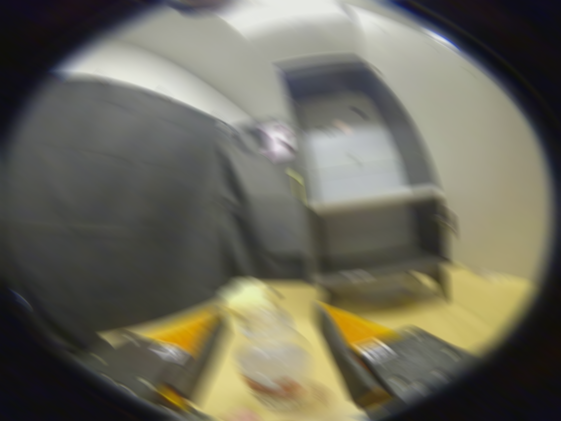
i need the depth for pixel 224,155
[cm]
138.0 cm.
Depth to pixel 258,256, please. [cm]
112.7 cm.
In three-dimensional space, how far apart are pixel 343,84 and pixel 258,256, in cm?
119.8 cm.
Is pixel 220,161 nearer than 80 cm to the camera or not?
Nope.
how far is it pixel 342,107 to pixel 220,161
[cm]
103.9 cm.
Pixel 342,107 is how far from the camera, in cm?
77.6 cm.
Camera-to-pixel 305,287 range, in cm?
79.5 cm.
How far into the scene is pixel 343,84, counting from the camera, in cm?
66.7 cm.
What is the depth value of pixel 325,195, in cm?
76.1 cm.
